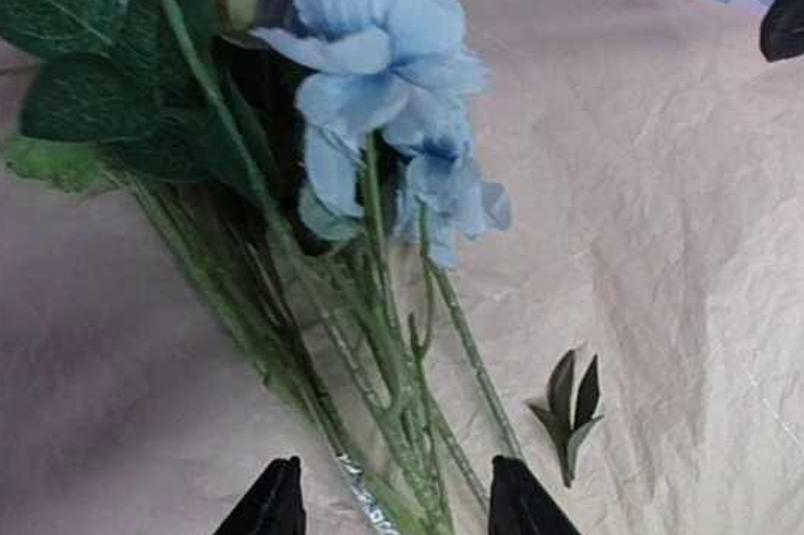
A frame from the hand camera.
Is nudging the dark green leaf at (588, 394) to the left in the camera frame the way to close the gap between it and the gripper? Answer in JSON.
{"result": "yes"}
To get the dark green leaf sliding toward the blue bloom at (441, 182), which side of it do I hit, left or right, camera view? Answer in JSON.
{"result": "right"}
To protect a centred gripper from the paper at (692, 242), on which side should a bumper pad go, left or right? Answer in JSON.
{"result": "right"}
